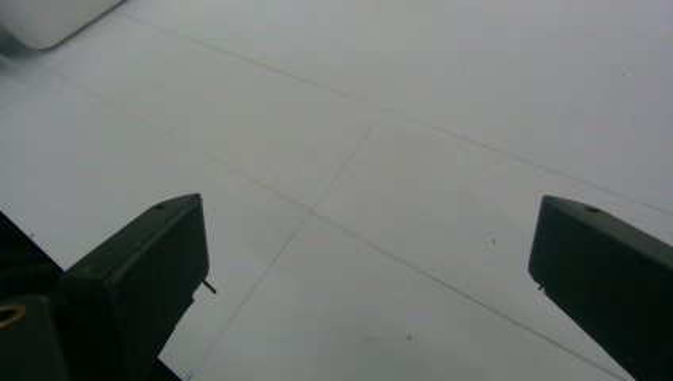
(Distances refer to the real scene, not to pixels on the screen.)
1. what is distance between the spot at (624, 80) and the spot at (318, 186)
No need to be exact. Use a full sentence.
A straight line from the spot at (624, 80) to the spot at (318, 186) would be 22 centimetres long.
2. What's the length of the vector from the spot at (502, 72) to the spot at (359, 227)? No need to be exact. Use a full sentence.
The distance from the spot at (502, 72) to the spot at (359, 227) is 16 centimetres.
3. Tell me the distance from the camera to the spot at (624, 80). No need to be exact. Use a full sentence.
The distance between the lens and the spot at (624, 80) is 23 centimetres.
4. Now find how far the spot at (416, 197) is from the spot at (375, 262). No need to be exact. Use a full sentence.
As the crow flies, the spot at (375, 262) to the spot at (416, 197) is 5 centimetres.
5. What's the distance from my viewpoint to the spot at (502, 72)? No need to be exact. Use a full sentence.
The camera sees the spot at (502, 72) at a depth of 25 centimetres.
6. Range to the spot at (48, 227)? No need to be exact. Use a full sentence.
The camera is separated from the spot at (48, 227) by 23 centimetres.
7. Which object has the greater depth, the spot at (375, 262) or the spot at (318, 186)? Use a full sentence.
Of the spot at (375, 262) and the spot at (318, 186), the more distant from the viewpoint is the spot at (318, 186).
